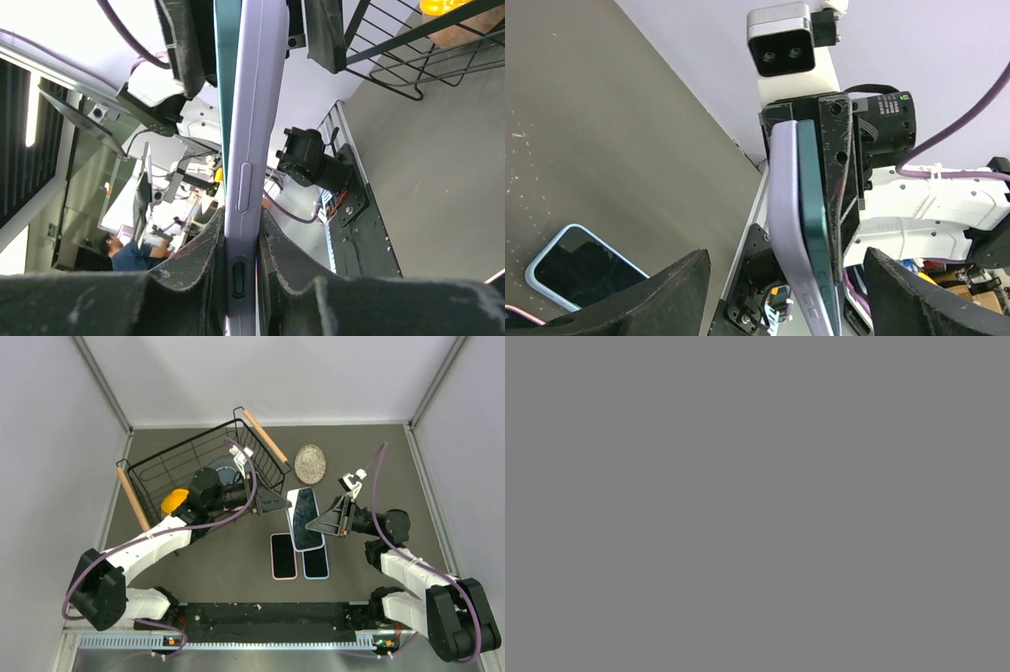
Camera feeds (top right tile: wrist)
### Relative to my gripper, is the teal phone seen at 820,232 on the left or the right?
right

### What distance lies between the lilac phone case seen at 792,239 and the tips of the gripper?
Close to 2.5 centimeters.

